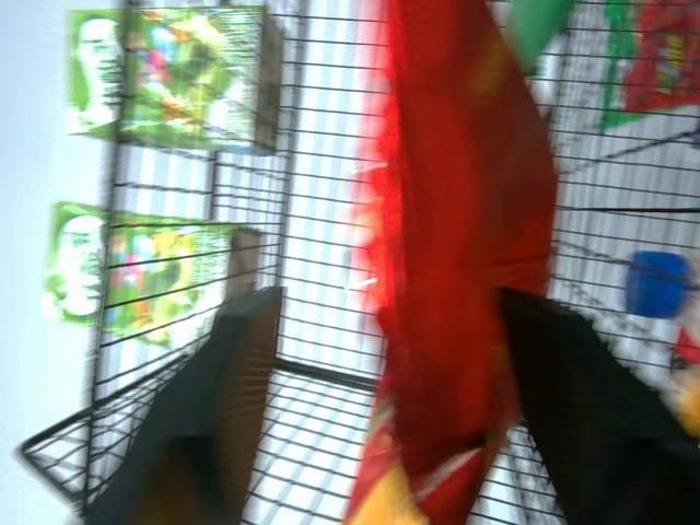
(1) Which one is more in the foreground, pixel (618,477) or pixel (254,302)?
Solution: Pixel (618,477)
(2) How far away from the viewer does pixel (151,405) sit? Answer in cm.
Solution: 6.7 centimetres
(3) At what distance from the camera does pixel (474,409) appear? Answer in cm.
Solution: 8.6 centimetres
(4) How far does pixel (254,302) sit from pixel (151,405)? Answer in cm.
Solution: 2.9 centimetres
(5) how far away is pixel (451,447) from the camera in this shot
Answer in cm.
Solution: 8.4 centimetres
